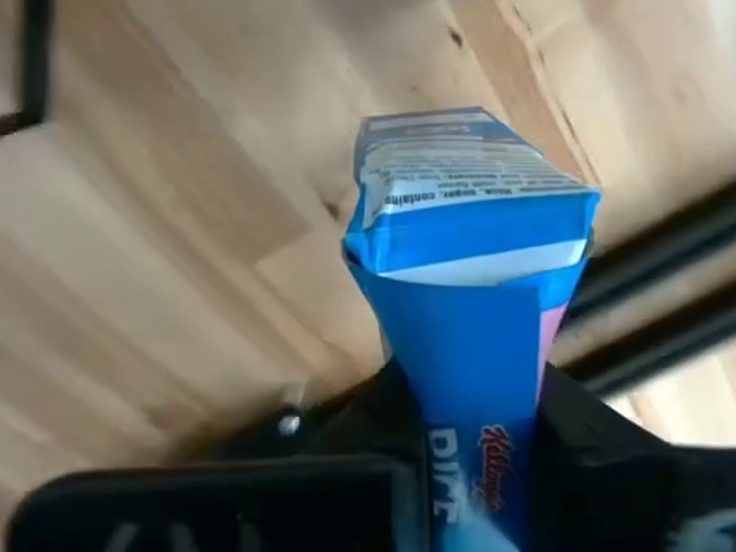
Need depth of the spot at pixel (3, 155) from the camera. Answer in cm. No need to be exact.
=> 23 cm
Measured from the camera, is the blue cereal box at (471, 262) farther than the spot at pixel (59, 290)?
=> nope
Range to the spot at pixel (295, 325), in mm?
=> 269 mm
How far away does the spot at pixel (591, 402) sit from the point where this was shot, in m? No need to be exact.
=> 0.07 m
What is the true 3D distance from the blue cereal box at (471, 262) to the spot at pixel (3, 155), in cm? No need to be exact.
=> 24 cm
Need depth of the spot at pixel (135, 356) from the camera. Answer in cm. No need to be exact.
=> 28 cm
